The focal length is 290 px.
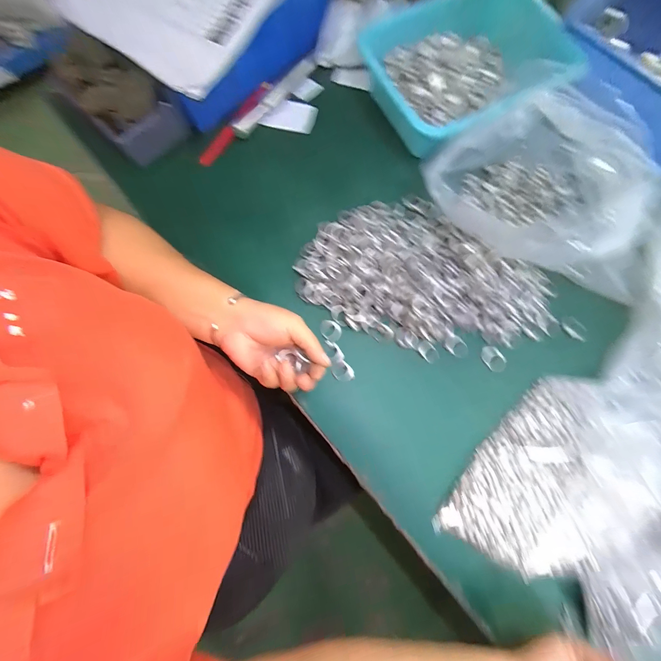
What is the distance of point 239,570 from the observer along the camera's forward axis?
0.332 metres

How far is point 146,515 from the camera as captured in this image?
18.2cm

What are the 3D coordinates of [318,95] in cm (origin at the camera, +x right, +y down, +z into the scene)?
(-1.9, -37.0, 45.8)

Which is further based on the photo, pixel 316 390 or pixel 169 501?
pixel 316 390

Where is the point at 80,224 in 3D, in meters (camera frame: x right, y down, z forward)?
(-0.202, -0.086, 0.235)

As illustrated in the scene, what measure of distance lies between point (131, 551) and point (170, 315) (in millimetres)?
184

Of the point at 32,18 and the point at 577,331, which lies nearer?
the point at 577,331

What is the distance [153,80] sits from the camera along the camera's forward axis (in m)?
0.366

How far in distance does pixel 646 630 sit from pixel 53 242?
0.598 metres

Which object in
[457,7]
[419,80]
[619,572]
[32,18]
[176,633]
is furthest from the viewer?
[32,18]

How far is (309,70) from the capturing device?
450mm

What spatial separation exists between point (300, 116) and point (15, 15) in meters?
2.222

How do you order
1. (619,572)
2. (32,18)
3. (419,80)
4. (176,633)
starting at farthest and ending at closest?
(32,18)
(419,80)
(619,572)
(176,633)

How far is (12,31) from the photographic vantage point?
58.71 inches

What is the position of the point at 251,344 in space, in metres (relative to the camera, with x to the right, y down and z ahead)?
(-0.079, 0.014, 0.290)

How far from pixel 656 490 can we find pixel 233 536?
0.378 m

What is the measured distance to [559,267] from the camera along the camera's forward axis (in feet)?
1.221

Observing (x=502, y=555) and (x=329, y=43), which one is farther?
(x=329, y=43)

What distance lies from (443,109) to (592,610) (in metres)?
0.572

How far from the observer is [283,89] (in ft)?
1.430

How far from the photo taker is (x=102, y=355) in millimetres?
204

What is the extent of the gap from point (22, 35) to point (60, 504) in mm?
2547

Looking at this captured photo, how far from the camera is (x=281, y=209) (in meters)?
0.504
